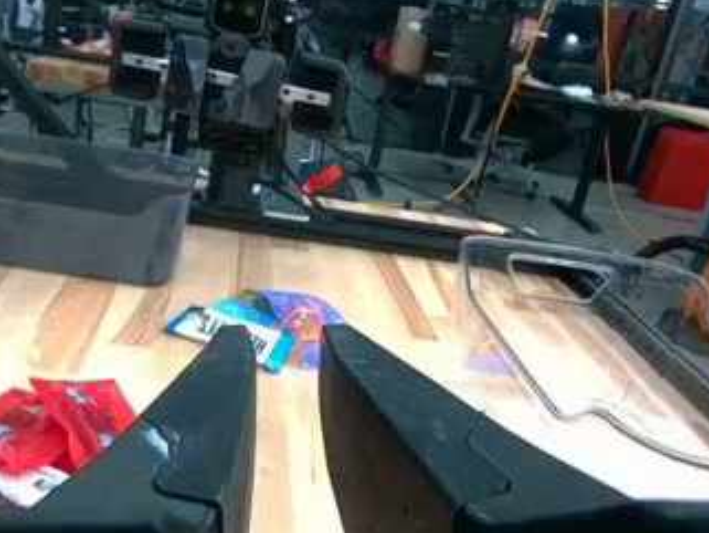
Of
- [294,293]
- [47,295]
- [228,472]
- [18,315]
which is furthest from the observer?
[294,293]

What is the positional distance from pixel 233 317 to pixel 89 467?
0.498 m

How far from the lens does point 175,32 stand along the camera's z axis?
550 mm

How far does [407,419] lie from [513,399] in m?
0.476

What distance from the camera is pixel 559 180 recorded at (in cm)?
514.4

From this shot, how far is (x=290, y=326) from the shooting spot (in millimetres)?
560

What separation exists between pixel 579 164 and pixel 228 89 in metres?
4.869

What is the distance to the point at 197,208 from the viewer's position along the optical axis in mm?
749

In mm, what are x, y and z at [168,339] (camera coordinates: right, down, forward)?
(-132, 52, 500)

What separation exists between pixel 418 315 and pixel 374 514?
0.564 m

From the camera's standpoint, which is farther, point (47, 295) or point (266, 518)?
point (47, 295)

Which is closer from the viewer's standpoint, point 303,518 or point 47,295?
point 303,518

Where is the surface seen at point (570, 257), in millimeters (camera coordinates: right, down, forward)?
(221, -10, 797)

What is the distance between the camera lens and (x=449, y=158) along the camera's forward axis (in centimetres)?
487.2

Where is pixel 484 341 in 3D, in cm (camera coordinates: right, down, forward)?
(10.4, 6.1, 61.8)

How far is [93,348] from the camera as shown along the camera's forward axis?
1.530 ft

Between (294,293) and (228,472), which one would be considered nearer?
(228,472)

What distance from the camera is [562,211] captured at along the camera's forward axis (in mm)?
4689

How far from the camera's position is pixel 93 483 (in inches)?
2.30

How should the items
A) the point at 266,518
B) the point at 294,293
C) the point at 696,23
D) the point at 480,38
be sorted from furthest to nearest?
the point at 696,23, the point at 480,38, the point at 294,293, the point at 266,518

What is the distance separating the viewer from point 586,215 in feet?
15.607

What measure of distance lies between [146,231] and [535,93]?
440.9cm

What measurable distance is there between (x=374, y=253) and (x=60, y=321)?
372 mm
